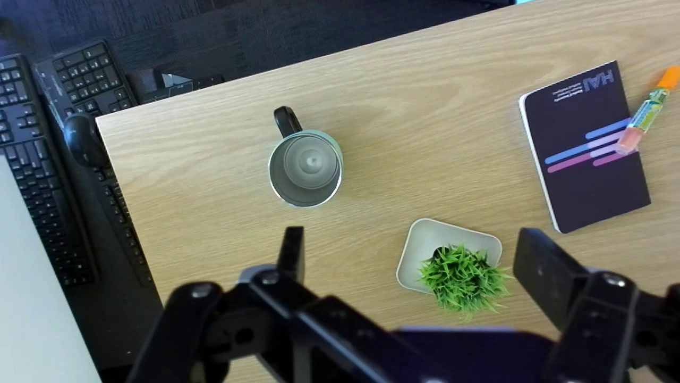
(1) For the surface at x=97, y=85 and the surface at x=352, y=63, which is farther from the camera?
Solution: surface at x=97, y=85
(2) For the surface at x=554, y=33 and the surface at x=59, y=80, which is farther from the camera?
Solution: surface at x=59, y=80
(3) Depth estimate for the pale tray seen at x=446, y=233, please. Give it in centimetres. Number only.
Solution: 59.1
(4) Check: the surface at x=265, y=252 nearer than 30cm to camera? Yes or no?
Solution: no
